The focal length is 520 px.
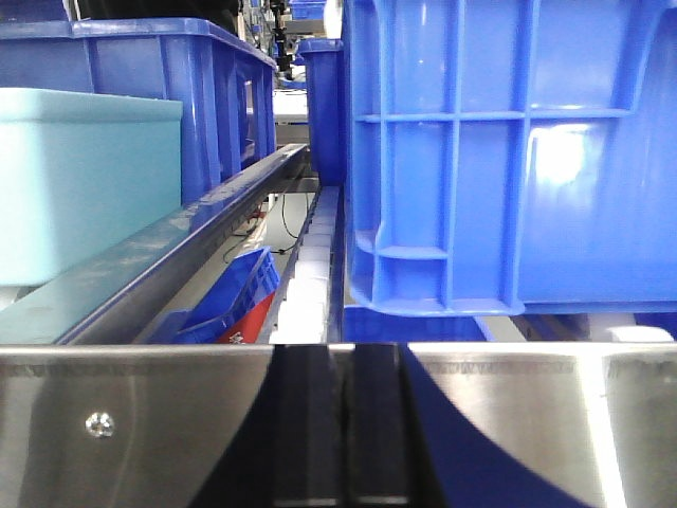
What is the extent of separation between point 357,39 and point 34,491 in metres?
0.19

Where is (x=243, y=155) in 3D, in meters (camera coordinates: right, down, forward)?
(-0.119, -0.103, 0.660)

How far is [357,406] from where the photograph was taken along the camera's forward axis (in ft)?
0.29

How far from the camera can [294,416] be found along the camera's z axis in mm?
84

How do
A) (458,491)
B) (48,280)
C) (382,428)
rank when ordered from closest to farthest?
(458,491)
(382,428)
(48,280)

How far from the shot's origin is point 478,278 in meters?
0.24

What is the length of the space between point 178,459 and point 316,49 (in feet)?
1.65

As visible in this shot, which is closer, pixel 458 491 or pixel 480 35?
pixel 458 491

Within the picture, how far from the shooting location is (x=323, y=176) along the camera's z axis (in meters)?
0.66

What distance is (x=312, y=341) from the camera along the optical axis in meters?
0.25

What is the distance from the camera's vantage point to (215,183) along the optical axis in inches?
20.21

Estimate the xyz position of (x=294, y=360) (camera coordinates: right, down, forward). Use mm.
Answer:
(-8, 23, 99)

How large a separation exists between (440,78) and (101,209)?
230mm

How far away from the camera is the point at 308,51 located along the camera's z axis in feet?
1.92

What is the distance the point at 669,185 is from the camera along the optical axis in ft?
0.75

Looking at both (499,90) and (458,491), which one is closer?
(458,491)

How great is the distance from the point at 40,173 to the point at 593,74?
0.27 metres

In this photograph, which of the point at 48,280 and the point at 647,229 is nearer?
the point at 647,229

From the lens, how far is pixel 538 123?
8.49 inches

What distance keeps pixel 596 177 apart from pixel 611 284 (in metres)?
0.05

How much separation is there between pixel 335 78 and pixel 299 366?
0.55 metres

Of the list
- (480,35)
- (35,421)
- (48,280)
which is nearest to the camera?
(35,421)

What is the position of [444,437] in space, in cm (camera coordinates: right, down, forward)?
(1.6, 2.9, 7.7)
